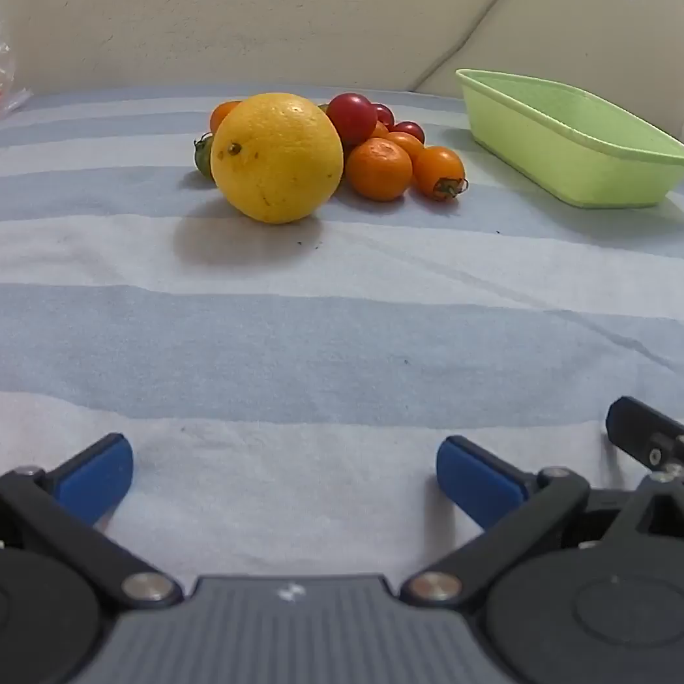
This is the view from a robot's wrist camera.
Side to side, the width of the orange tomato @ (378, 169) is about 3.7 centimeters.
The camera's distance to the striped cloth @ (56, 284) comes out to 20.7 centimeters.
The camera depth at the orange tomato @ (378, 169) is 25.3 centimeters.
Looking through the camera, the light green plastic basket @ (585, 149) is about 24.6 centimeters away.
